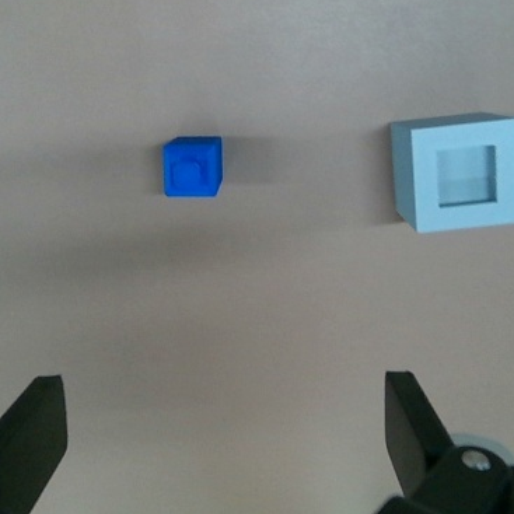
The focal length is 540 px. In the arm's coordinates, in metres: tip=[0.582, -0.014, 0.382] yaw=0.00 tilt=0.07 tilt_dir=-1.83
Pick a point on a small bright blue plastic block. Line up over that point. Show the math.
Small bright blue plastic block: pixel (193, 158)
Where the gripper would land: (262, 161)
Gap right in the image ≈ -0.057 m
Gap up in the image ≈ 0.015 m
Image right, in the arm's axes = (cos(yaw), sin(yaw)) = (cos(0.00), sin(0.00)) = (1.000, 0.000)
Image up, in the arm's axes = (-sin(yaw), cos(yaw)) = (0.000, 1.000)
Move = gap right × image right + gap up × image up = -0.057 × (1.000, 0.000) + 0.015 × (0.000, 1.000) = (-0.057, 0.015) m
Goal = tip + move = (0.582, -0.014) + (-0.057, 0.015) = (0.525, 0.001) m
Distance to move = √((-0.057)² + 0.015²) = 0.059 m
Lined up already (within 0.02 m)? 0.059 ≥ 0.02, so no
